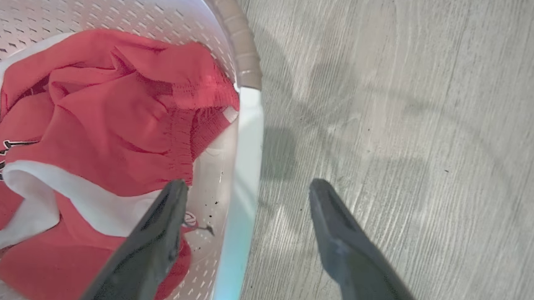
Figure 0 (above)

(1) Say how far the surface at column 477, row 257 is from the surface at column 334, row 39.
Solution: Approximately 223 mm.
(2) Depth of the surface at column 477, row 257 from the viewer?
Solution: Approximately 274 mm.
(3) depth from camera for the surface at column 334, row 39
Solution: Approximately 261 mm.
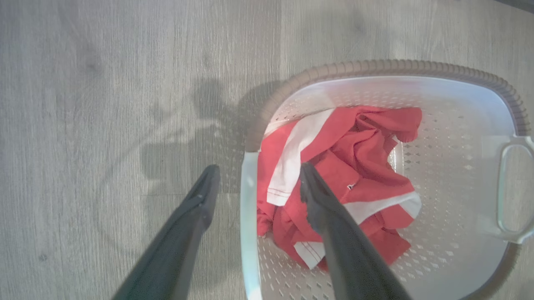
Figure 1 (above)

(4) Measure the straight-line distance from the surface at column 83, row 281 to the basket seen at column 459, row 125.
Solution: Approximately 517 mm.
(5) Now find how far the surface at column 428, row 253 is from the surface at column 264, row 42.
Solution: Approximately 359 mm.
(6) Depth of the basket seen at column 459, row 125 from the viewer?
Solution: Approximately 242 mm.
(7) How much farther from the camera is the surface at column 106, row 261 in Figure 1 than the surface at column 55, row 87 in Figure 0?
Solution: 60 mm.
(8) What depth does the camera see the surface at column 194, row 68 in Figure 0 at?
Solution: Approximately 190 mm.
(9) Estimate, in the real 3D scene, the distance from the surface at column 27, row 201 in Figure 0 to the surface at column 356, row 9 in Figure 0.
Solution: Approximately 298 mm.
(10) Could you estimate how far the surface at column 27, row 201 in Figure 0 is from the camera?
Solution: Approximately 206 mm.
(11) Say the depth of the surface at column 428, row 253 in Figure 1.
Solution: Approximately 258 mm.
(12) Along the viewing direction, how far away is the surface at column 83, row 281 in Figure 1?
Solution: Approximately 253 mm.
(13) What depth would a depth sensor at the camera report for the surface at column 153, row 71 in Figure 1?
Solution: Approximately 262 mm.
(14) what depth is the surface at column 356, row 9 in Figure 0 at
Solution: Approximately 259 mm.
